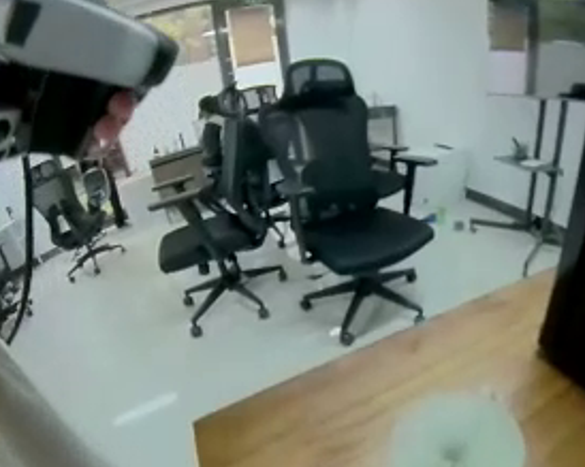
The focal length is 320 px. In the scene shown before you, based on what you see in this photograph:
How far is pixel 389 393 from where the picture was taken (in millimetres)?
289

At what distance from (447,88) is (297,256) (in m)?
2.058

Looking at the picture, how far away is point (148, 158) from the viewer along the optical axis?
175.06 inches

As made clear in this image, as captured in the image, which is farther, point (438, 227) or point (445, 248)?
point (438, 227)

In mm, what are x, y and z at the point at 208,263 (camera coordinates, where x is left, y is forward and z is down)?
(479, 1949, 157)

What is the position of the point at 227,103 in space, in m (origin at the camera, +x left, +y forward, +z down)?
(0.349, 1.767, -0.658)

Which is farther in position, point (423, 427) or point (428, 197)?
point (428, 197)

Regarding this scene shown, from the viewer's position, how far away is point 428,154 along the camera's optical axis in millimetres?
2783

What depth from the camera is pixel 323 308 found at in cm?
173.0

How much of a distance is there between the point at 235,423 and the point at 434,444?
23.7cm

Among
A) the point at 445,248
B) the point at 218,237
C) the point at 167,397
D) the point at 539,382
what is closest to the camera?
the point at 539,382

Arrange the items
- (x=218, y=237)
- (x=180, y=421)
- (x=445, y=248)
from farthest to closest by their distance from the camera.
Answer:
(x=445, y=248)
(x=218, y=237)
(x=180, y=421)

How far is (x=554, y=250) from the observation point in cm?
170.4

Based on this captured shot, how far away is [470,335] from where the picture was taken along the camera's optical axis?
1.080 ft

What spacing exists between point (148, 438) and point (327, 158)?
4.877 feet

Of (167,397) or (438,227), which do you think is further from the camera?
(438,227)

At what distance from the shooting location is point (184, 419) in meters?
1.315

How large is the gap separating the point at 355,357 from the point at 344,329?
111.9cm

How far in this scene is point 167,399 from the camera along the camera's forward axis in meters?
1.456

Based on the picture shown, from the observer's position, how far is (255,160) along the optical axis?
2.373 meters

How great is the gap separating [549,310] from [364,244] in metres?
1.084

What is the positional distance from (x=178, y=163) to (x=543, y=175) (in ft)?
12.086

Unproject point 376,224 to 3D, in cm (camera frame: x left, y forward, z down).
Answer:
(-37.8, 149.1, -4.9)
